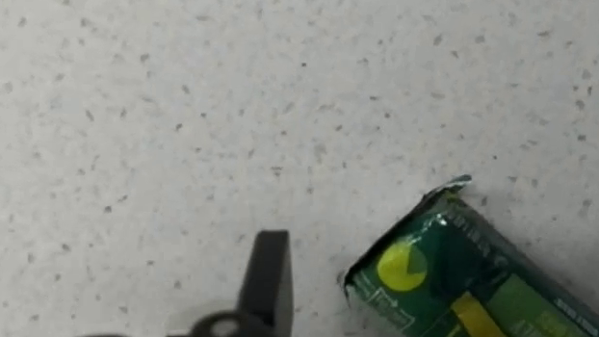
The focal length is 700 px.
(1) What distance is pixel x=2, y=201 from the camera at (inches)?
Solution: 9.4
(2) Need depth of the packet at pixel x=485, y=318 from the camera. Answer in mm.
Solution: 193
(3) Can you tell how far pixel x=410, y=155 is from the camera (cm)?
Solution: 21.4
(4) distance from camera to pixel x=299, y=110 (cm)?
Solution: 21.7
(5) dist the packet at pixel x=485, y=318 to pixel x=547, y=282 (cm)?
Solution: 2.1
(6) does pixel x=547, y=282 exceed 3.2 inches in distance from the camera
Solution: yes
